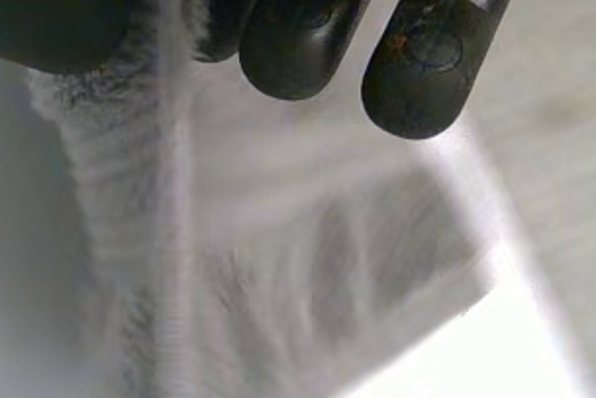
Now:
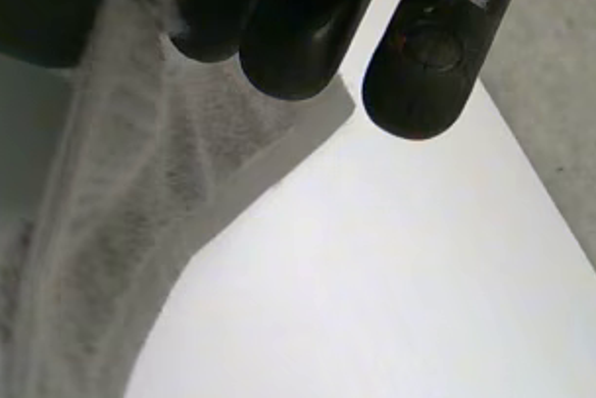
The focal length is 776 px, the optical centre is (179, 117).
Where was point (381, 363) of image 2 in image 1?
out of view
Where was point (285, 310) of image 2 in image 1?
out of view
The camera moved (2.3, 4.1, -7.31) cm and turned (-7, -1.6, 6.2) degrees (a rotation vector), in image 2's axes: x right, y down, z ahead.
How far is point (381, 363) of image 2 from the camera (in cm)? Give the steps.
In image 1: out of view, so can't triangulate
Depth ≈ 37.5 cm
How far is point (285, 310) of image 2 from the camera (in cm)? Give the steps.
In image 1: out of view, so can't triangulate
Depth ≈ 34.5 cm
